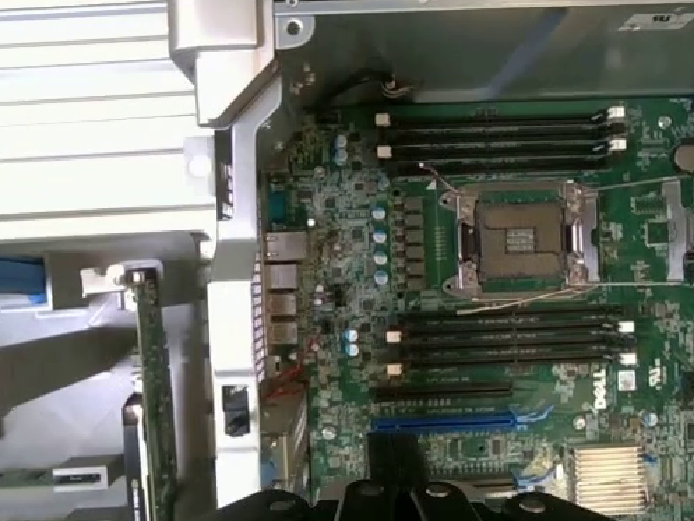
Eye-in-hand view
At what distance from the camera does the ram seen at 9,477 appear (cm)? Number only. 36.2
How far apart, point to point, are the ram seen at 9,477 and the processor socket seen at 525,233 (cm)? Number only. 38.1
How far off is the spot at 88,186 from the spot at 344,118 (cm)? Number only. 18.5
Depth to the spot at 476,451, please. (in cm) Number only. 35.6
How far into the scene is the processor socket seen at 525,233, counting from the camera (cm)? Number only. 35.7
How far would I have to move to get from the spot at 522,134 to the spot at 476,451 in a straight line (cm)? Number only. 20.9
